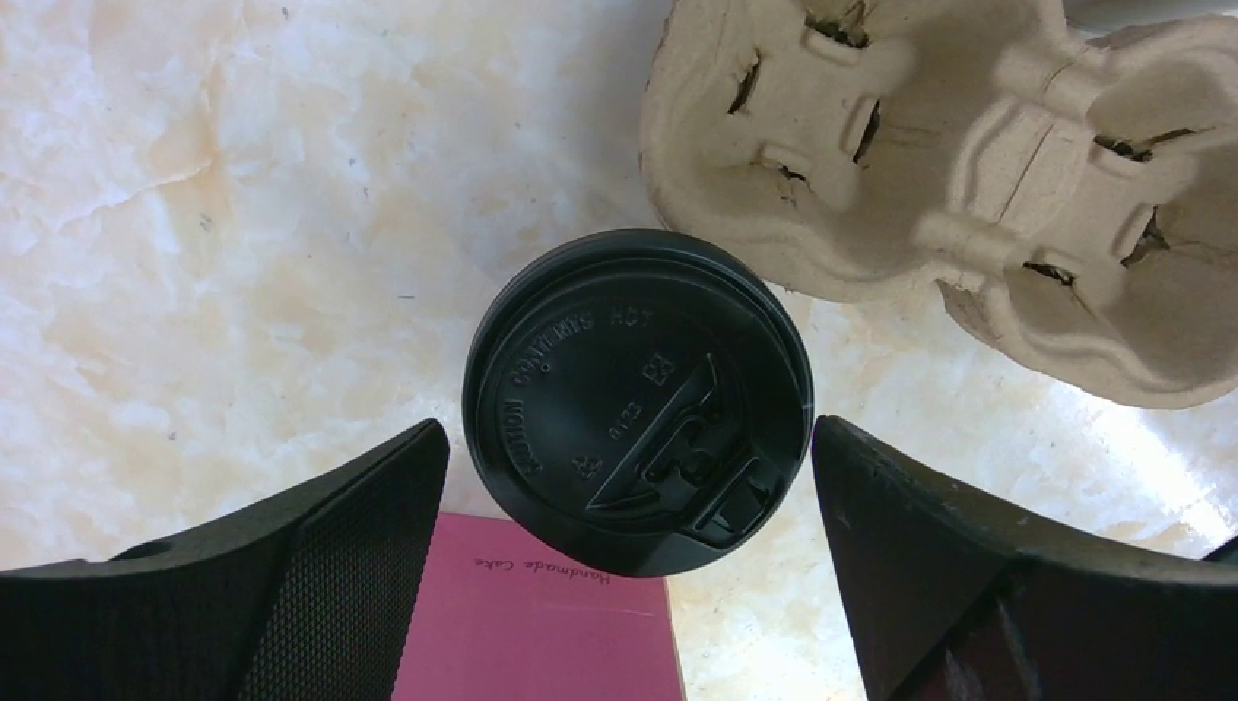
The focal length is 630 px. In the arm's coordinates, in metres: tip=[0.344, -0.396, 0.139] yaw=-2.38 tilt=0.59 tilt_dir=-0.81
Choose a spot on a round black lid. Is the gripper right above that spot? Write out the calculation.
Round black lid: at (638, 378)
Where the gripper would land: (629, 425)
Error right in the picture ~ 0.003 m
Error up in the picture ~ 0.012 m
Picture right, in the arm's axes = (cos(yaw), sin(yaw)) = (cos(-2.38), sin(-2.38)) = (-0.724, -0.690)
Picture up, in the arm's axes = (-sin(yaw), cos(yaw)) = (0.690, -0.724)
Move = error right * picture right + error up * picture up = 0.003 * (-0.724, -0.690) + 0.012 * (0.690, -0.724) = (0.006, -0.011) m
Goal = tip + move = (0.344, -0.396) + (0.006, -0.011) = (0.350, -0.407) m
Length of the move = sqrt(0.006**2 + (-0.011)**2) = 0.013 m
Lined up (within 0.02 m)? 0.013 < 0.02, so yes
